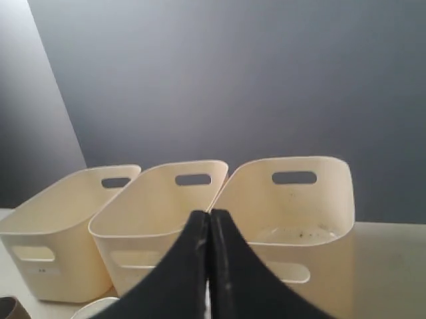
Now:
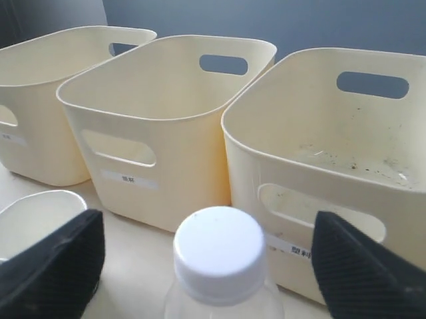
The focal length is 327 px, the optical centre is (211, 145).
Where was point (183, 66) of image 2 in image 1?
[164, 187]
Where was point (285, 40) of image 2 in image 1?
[234, 147]
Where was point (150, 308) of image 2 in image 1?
out of view
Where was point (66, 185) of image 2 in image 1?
[92, 299]
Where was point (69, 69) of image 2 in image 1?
[73, 206]
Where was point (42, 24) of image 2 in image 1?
[21, 165]
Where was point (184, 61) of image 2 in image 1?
[164, 183]
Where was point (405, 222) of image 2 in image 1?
[315, 264]
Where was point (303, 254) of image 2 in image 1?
hidden
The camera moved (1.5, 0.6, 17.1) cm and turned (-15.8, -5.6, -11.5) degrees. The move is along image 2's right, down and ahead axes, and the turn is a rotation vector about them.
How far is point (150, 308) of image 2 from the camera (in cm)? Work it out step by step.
Same point in image 1: out of view, so can't triangulate
Estimated depth ≈ 27.3 cm
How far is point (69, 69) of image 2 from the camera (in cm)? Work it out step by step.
Same point in image 1: (73, 206)
Lens distortion: small
Corrected for the turn = (73, 206) rotated by (15.8, 5.6, 11.5) degrees = (109, 91)
Parallax in x = 109 - 69 = 40 px
Pixels from centre = 109 - 211 = -102 px
Depth = (focal length * move right - pixels from centre * move ahead) / parallax = (327 * 1.5 - (-102) * 17.1) / 40 = (490.5 - (-1744.2)) / 40 = 2234.7 / 40 = 55.9 cm
